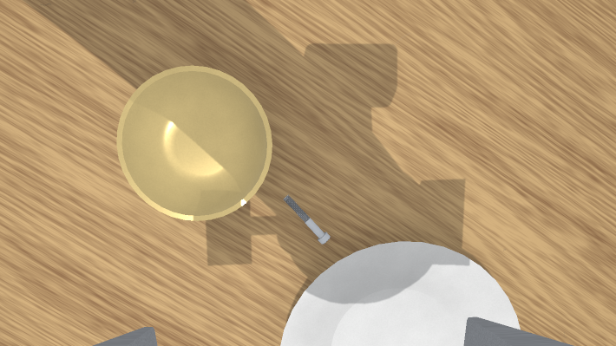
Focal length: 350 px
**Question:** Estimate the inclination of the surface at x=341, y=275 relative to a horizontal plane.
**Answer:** 24 deg

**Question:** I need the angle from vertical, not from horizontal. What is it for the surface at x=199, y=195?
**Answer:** 51 deg

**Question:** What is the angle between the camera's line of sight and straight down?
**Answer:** 2 deg

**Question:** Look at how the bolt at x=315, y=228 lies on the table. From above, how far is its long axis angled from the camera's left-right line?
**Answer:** 47 deg

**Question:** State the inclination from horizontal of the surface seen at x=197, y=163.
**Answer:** 0 deg

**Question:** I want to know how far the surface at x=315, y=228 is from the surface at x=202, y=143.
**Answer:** 8.9 centimetres

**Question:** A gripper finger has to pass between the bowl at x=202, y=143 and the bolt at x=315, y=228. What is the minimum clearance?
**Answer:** 2.2 centimetres

